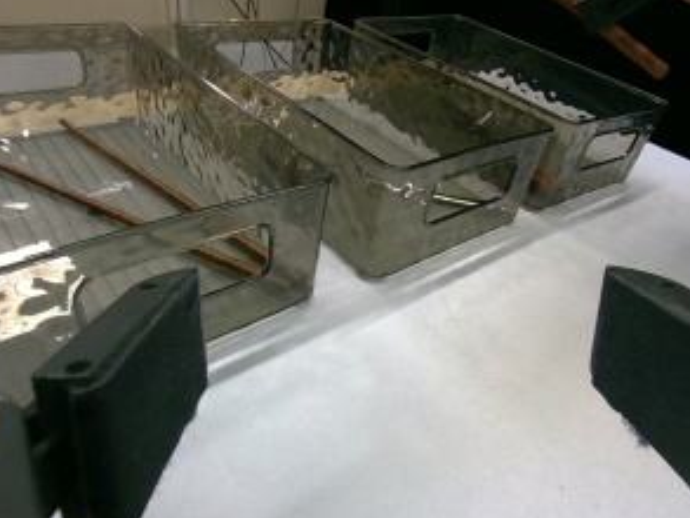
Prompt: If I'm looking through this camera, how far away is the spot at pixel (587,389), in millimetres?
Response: 257 mm

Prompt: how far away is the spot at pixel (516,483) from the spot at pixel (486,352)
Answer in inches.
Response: 2.9 in

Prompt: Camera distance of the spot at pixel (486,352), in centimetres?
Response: 27.0 cm

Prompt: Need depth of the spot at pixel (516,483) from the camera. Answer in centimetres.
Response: 20.9 cm

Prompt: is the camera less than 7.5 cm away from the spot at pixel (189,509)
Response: no

